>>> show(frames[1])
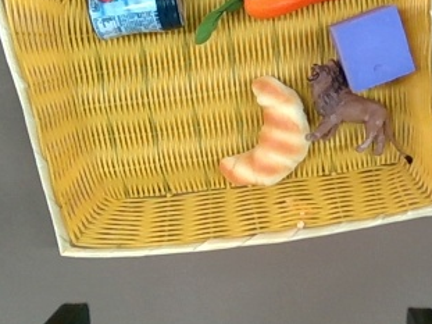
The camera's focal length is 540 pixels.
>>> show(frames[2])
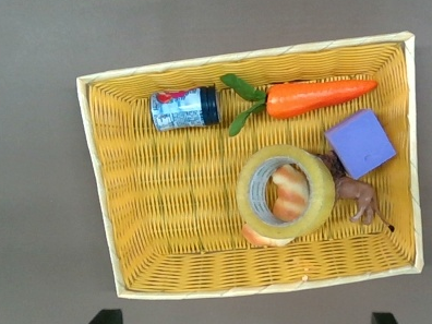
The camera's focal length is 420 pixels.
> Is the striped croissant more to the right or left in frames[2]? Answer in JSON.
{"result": "right"}
